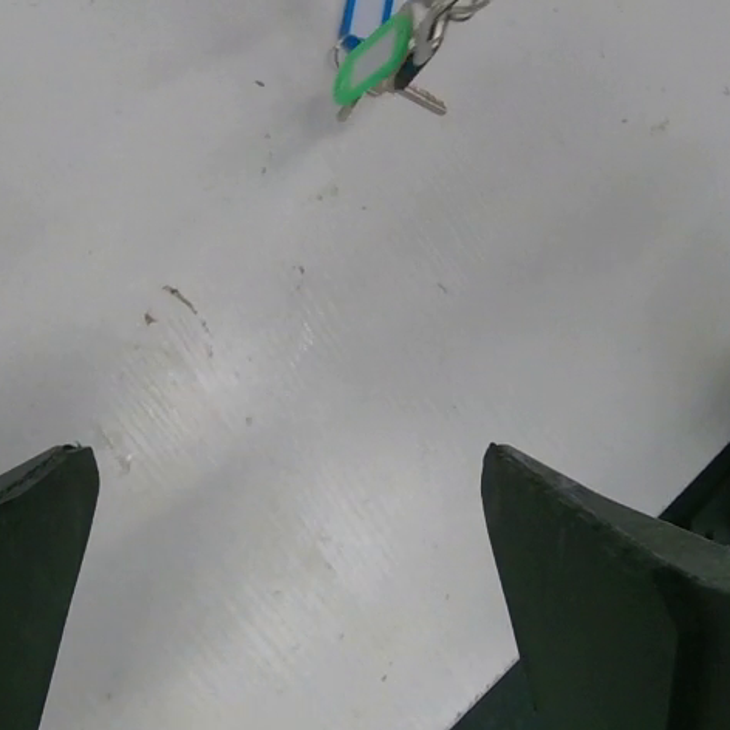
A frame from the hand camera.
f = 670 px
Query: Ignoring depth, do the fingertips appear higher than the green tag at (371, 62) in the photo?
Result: No.
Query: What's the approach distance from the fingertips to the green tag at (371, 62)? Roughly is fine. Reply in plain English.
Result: The approach-axis offset between the TCP and the green tag at (371, 62) is 21 cm.
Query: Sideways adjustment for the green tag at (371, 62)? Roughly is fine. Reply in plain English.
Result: Compared with the fingertips, the green tag at (371, 62) sits off to the side by 4 cm to the right.
